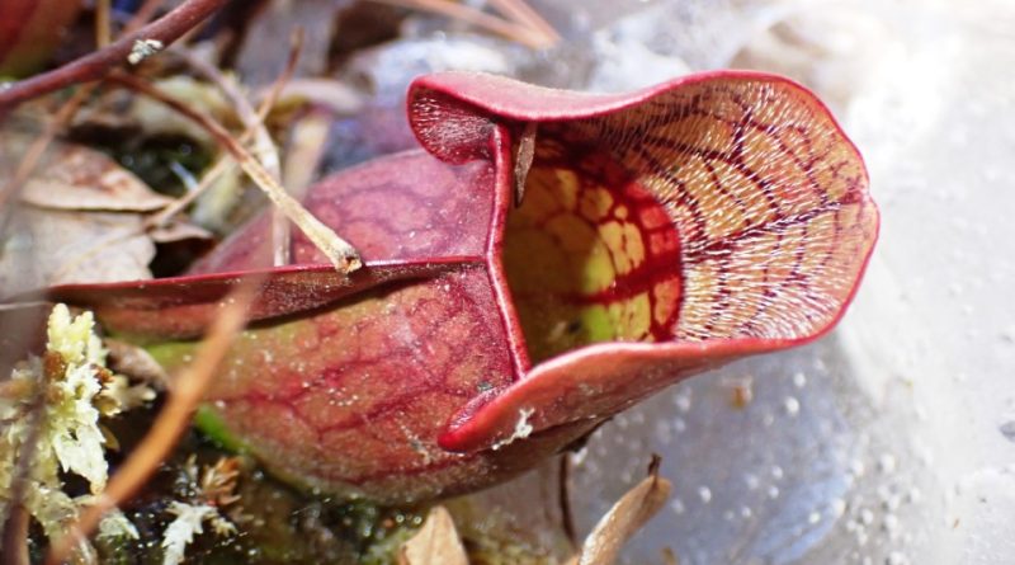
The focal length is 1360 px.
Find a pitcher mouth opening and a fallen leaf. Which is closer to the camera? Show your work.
Pitcher mouth opening: pixel (589, 254), depth ≈ 18.8 cm
Fallen leaf: pixel (86, 183), depth ≈ 21.4 cm
Comparison: 18.8 < 21.4
Closer: pitcher mouth opening
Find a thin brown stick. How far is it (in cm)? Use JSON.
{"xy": [256, 174], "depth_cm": 18.6}
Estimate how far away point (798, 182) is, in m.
0.160
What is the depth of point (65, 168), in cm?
21.6
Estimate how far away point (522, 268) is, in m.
0.192
